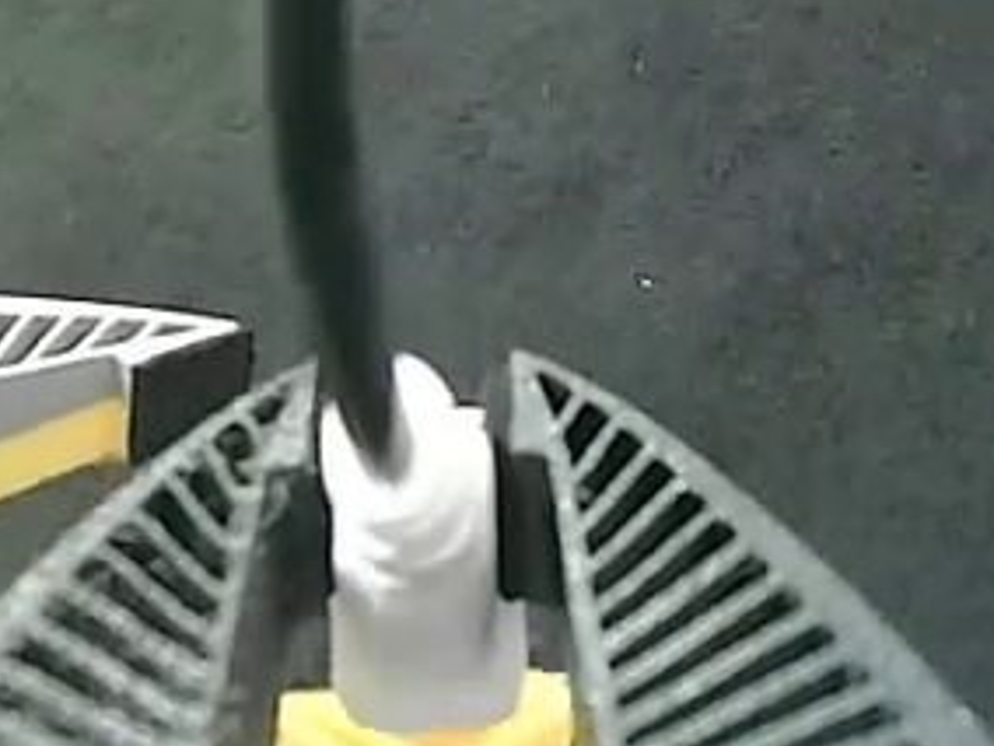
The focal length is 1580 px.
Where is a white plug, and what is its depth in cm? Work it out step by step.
Location: (428, 653)
Opposite edges: (335, 548), (496, 538)
Size in the image = √((496 − 335)² + (548 − 538)²) = 161 px
True size ≈ 1.2 cm
Distance from the camera = focal length × true size ÷ size in the image = 1580 × 1.2 ÷ 161 = 11.8 cm
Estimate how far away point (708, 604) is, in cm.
10.1
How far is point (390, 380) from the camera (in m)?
0.111
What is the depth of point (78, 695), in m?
0.092
